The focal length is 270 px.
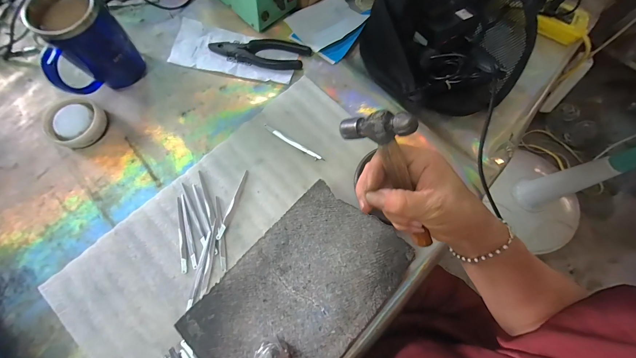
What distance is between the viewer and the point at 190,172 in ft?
1.28

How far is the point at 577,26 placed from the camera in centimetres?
47.3

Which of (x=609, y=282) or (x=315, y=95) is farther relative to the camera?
(x=609, y=282)

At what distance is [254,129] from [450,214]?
0.984 feet

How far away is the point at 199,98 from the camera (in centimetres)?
43.2

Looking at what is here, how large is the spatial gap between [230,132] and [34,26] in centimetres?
26.0

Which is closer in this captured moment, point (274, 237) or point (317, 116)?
point (274, 237)

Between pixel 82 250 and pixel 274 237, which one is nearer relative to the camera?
pixel 274 237

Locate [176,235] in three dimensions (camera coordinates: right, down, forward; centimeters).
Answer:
(-19.3, 7.7, 36.5)

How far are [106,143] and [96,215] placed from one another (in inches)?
4.25

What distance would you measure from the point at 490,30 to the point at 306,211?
1.533 feet

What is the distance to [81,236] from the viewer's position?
368 millimetres

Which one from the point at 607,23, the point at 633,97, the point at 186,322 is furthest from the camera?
the point at 633,97

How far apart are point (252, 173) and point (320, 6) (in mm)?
344

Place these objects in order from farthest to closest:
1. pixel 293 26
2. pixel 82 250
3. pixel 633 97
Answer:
pixel 633 97 → pixel 293 26 → pixel 82 250

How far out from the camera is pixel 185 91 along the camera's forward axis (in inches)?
17.13

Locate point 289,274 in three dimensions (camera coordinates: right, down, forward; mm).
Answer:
(-32, 108, 303)

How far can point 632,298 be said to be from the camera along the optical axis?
0.809 ft

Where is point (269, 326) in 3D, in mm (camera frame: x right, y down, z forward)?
(-53, 158, 288)

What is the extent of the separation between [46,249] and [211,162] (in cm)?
24.1

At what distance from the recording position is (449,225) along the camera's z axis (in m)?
0.23

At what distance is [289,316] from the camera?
29.1 cm

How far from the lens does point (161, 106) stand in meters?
0.43
